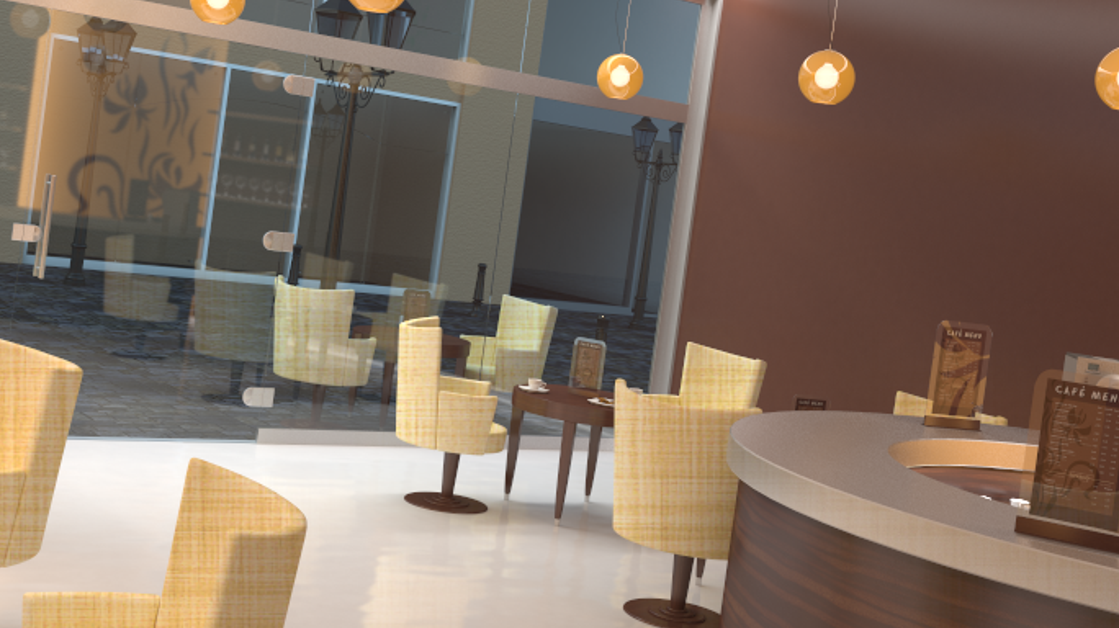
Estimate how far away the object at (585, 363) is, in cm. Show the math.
Edges: (591, 338), (585, 389)
True span: about 30.2 cm
Apparent span = sqrt((591 - 585)^2 + (389 - 338)^2) = 51 px
Focal length: about 1450 px
Distance from the camera = focal length * true span / apparent span = 1450 * 30.2 / 51 = 858.6 cm
